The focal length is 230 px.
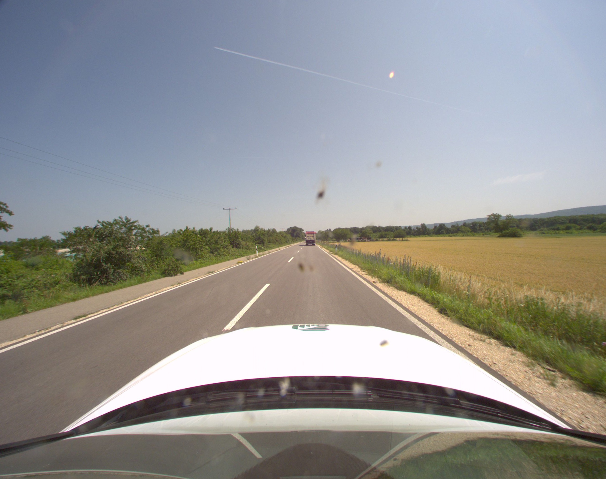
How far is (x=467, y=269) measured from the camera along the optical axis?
13.6 metres

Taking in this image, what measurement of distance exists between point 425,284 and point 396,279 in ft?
3.16

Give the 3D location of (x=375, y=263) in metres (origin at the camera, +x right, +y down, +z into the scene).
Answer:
(3.34, 1.23, 11.08)

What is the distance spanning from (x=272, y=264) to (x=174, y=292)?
7345 millimetres

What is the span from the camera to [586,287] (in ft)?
28.2

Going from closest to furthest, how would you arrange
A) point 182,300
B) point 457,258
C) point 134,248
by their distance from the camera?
point 182,300
point 134,248
point 457,258

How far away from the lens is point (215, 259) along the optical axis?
22.7m

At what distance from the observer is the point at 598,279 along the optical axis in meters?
10.1

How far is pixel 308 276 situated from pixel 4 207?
33.6m

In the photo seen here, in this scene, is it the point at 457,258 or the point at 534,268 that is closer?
the point at 534,268

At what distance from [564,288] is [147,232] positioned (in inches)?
2025

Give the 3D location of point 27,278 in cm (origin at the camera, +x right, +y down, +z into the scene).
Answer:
(-995, 143, 806)

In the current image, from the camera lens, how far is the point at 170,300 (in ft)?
20.9

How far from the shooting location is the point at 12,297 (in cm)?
719

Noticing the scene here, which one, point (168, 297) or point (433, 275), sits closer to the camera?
point (168, 297)

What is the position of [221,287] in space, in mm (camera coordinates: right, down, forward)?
(-2940, 1688, 7807)

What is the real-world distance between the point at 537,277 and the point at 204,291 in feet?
48.1

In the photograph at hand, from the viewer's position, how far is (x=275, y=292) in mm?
6698

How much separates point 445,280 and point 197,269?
14.9 metres

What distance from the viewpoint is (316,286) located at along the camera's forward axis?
7385 mm

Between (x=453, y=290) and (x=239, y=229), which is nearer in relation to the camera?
(x=453, y=290)

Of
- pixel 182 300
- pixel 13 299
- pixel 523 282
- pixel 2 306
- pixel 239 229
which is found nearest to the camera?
pixel 182 300

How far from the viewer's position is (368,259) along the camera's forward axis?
1328 cm
